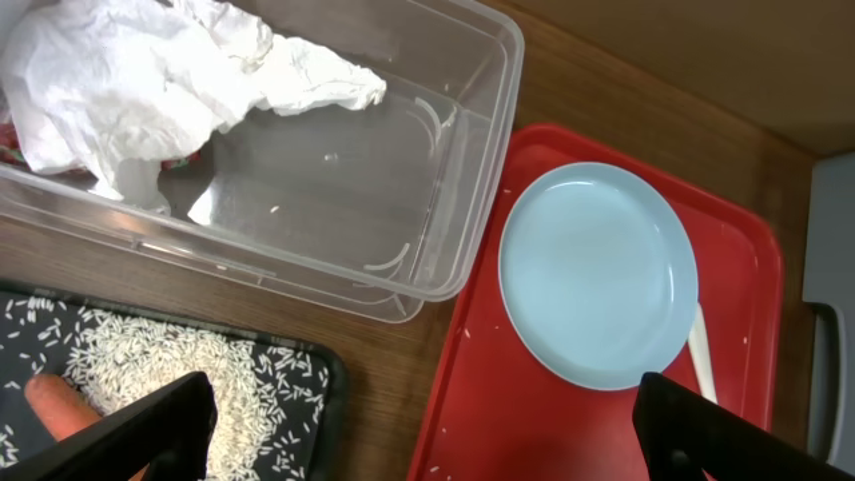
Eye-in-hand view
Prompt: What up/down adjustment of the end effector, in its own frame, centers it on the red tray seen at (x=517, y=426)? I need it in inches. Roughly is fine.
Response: 8 inches down.

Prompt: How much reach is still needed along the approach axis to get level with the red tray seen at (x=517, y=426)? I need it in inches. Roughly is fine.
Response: 6 inches.

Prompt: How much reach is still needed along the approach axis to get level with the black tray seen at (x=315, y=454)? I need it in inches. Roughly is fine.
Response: 5 inches.

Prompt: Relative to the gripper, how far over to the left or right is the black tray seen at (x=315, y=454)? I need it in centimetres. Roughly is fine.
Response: 8 centimetres to the left.

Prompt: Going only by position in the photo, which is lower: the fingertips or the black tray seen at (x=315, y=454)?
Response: The black tray seen at (x=315, y=454).

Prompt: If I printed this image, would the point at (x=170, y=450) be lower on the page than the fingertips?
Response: Yes.

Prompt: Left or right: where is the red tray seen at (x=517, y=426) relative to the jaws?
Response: Right.

